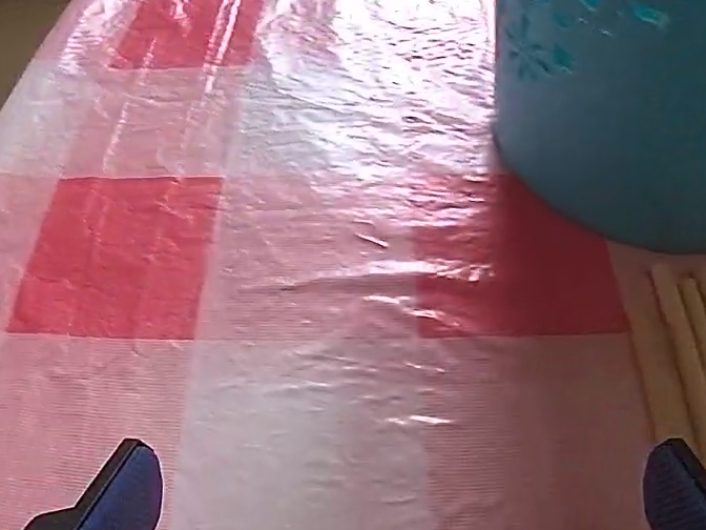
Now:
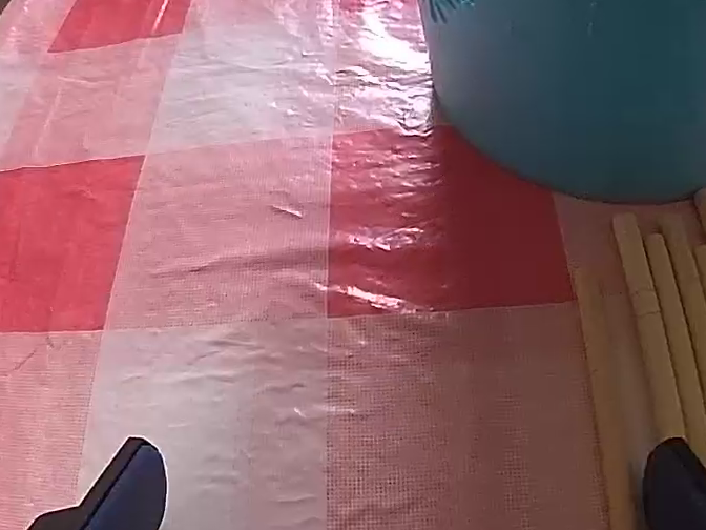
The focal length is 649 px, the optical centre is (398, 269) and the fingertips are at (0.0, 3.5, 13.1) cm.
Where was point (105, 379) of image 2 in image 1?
[199, 387]
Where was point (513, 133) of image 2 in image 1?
[578, 185]
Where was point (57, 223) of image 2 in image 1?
[134, 235]
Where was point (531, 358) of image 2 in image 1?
[600, 380]
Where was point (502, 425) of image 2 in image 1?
[580, 436]
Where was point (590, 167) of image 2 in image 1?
[642, 219]
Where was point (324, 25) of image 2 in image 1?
[387, 72]
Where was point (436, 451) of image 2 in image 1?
[525, 457]
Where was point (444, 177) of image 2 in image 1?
[510, 220]
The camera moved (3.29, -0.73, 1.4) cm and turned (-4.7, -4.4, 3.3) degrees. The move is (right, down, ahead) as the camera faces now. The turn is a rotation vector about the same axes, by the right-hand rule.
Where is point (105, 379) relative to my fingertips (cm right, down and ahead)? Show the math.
In image 1: (199, 387)
Lens distortion: too large to triangulate
Depth by eye ≈ 13.6 cm
Right of the camera ≈ -6.7 cm
Down from the camera ≈ 2.5 cm
Offset = (right, down, depth) − fingertips = (-6.7, 2.5, 13.6) − (0.0, 3.5, 13.1) = (-6.7, -1.0, 0.5) cm
Between the fingers? no
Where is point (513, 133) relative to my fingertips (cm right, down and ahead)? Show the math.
In image 1: (578, 185)
Lens distortion: small
Without the rotation = (578, 185) rotated by (4.7, 4.4, -3.3) degrees = (629, 115)
Disparity in x = 629 − 513 = 116 px
Pixels from centre = 629 − 398 = 231 px
Depth = (focal length × move right − pixels from centre × move ahead) / disparity = (649 × 3.29 − 231 × 1.4) / 116 = (2135.21 − 323.4) / 116 = 1811.81 / 116 = 15.6 cm
Right of the camera = (x − centre x) × depth / focal length = (513 − 398) × 15.6 / 649 = 2.8 cm
Down from the camera = (y − centre y) × depth / focal length = (133 − 269) × 15.6 / 649 = -3.3 cm
Offset = (right, down, depth) − fingertips = (2.8, -3.3, 15.6) − (0.0, 3.5, 13.1) = (2.8, -6.8, 2.5) cm
Between the fingers? no
